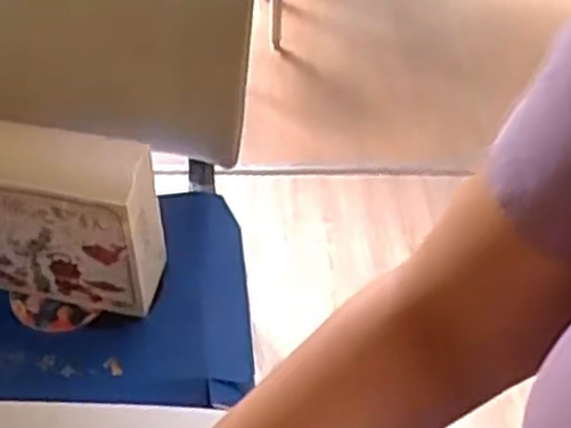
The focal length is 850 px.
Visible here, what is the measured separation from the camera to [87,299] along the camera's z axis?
1084 millimetres

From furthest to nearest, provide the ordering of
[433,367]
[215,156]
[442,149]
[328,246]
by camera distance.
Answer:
[442,149], [328,246], [215,156], [433,367]

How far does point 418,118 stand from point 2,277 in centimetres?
124.4

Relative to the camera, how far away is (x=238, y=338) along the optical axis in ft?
3.566

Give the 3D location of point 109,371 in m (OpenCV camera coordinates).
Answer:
(-0.215, 0.194, 1.030)

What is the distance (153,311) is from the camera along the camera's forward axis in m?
1.100

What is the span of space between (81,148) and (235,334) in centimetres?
30.6

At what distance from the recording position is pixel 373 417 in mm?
452

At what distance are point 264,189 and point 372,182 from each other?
8.87 inches

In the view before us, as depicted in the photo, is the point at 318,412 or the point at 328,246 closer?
the point at 318,412

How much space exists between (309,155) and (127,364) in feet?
3.490

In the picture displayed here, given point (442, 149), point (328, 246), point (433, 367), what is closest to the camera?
point (433, 367)

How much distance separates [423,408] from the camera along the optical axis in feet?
1.491

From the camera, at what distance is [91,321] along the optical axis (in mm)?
1095

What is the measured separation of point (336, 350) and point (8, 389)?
66.9 cm

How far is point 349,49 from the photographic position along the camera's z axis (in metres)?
2.079

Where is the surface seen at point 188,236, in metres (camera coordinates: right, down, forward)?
(-0.132, 0.030, 1.148)

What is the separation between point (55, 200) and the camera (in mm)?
952

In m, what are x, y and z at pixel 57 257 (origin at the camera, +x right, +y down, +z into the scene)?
(-0.283, 0.055, 1.033)

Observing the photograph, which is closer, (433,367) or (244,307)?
(433,367)

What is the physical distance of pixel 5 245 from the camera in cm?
103.4

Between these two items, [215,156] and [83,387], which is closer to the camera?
[83,387]

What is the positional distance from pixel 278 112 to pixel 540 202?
168.3cm
